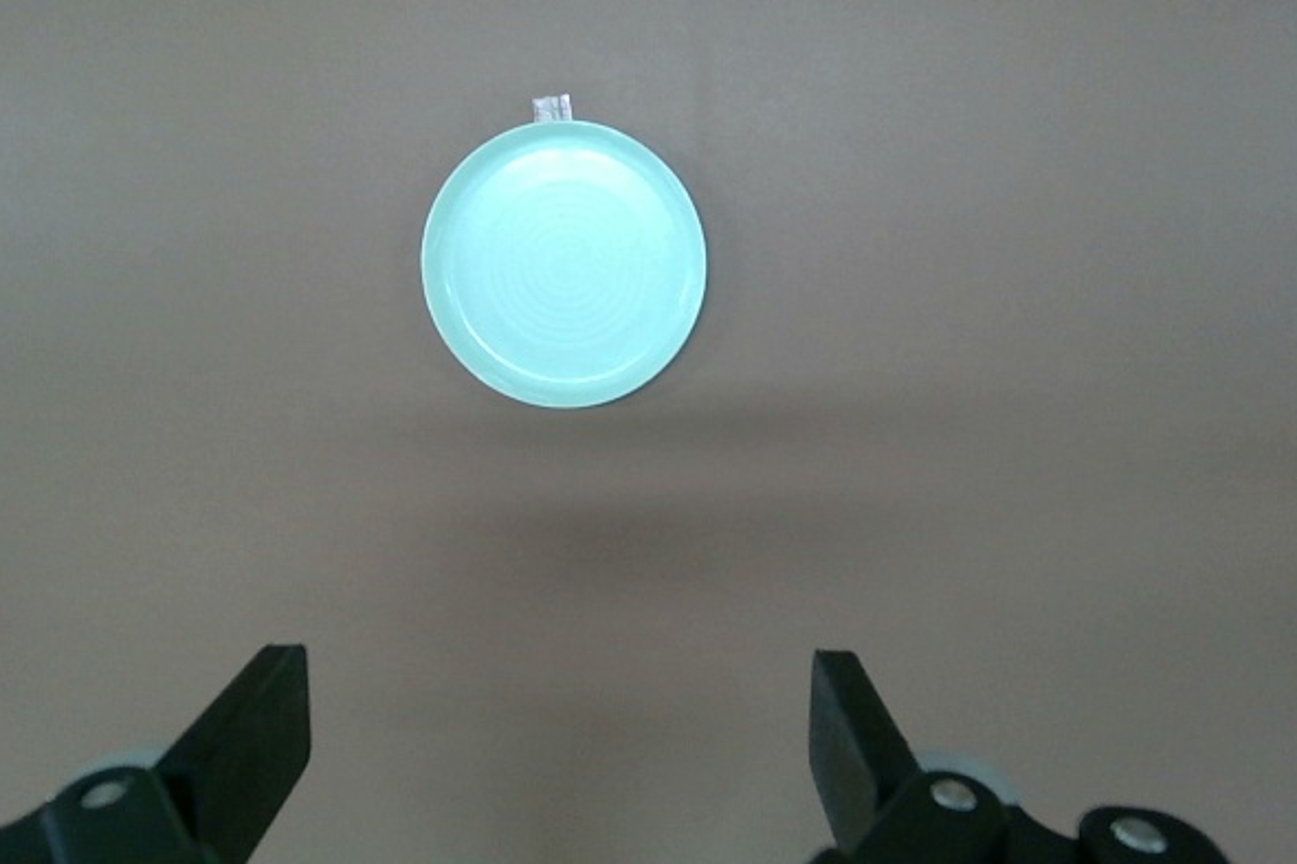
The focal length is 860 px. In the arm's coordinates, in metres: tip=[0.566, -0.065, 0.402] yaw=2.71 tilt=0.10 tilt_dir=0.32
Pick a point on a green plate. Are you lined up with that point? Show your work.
Green plate: pixel (566, 264)
Going straight down, the gripper lands at: (646, 343)
Offset right in the picture ≈ -0.052 m
Offset up in the picture ≈ 0.052 m
Picture right, in the arm's axes = (cos(yaw), sin(yaw)) = (cos(2.71), sin(2.71)) = (-0.908, 0.418)
Picture up, in the arm's axes = (-sin(yaw), cos(yaw)) = (-0.418, -0.908)
Move = offset right × picture right + offset up × picture up = -0.052 × (-0.908, 0.418) + 0.052 × (-0.418, -0.908) = (0.025, -0.069) m
Target = tip + move = (0.566, -0.065) + (0.025, -0.069) = (0.591, -0.134) m
Distance to move = √(0.025² + (-0.069)²) = 0.073 m
Lined up (within 0.02 m)? 0.073 ≥ 0.02, so no
